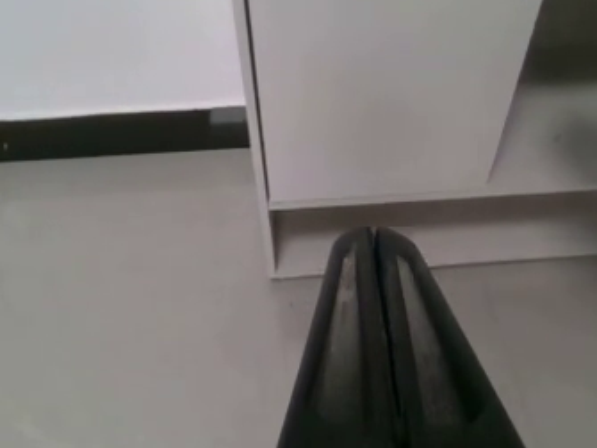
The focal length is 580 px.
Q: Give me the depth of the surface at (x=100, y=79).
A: About 86.5 centimeters.
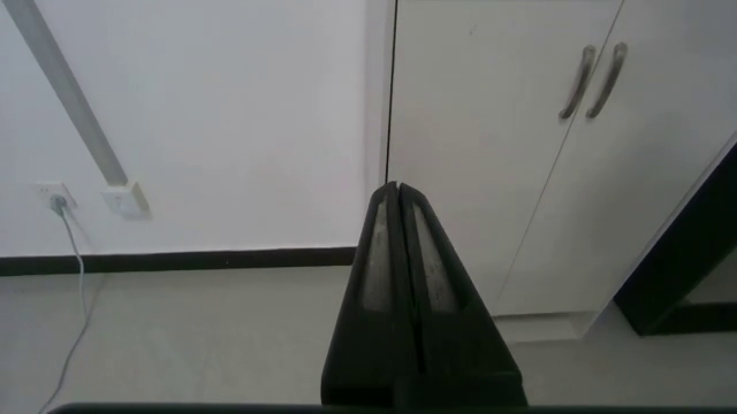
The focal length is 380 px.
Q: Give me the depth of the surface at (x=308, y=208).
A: About 98.2 centimeters.
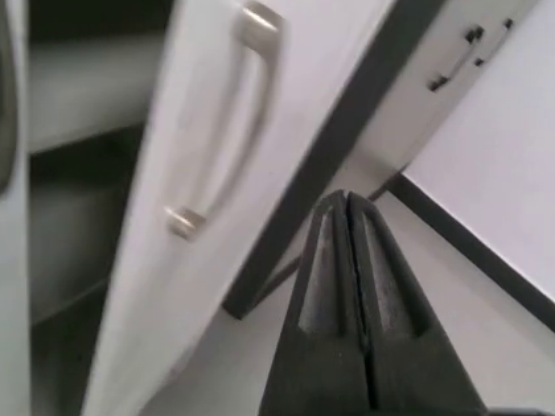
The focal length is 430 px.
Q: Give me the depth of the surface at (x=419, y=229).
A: About 136.4 centimeters.
